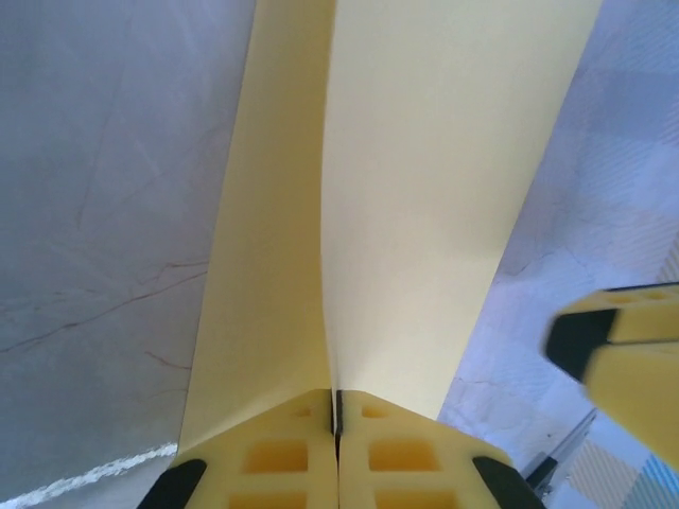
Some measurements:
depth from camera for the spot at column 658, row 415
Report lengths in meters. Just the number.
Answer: 0.094
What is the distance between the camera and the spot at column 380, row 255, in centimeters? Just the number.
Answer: 11.1
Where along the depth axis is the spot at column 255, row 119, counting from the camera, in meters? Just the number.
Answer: 0.072
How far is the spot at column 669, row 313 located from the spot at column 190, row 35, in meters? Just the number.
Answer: 0.156
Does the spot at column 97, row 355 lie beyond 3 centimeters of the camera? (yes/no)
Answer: Yes
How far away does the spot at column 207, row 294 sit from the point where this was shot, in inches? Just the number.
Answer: 3.1
